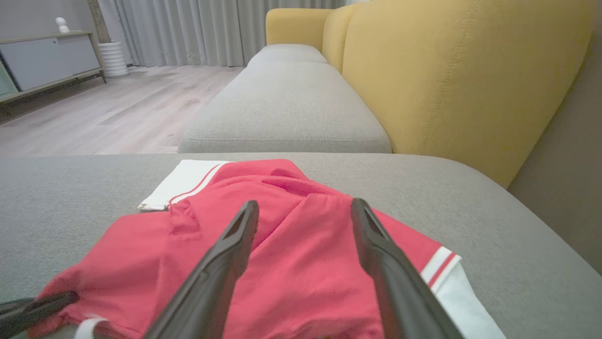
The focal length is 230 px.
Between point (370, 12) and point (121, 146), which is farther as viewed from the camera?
point (121, 146)

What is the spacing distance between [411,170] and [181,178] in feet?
1.170

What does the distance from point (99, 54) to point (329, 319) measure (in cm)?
333.8

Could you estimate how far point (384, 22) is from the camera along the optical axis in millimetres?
743

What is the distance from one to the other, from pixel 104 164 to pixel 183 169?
154mm

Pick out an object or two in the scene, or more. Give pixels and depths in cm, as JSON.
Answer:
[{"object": "yellow backrest", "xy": [461, 80], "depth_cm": 44.9}]

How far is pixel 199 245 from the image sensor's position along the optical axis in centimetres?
18.6

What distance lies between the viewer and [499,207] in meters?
0.315

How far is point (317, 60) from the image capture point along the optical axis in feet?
5.112

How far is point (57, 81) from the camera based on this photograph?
184.4cm

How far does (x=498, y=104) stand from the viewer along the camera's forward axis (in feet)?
1.520

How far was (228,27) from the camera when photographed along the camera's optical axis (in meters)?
3.036

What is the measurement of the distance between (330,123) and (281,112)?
14.1 centimetres

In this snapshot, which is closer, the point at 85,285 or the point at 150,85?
the point at 85,285

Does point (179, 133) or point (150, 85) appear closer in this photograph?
point (179, 133)

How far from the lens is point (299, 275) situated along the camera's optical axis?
16.7 cm

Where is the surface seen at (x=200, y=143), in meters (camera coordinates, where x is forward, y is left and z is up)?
(0.555, 0.243, 0.107)

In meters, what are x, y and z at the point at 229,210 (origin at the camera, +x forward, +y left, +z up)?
(0.199, 0.062, -0.019)
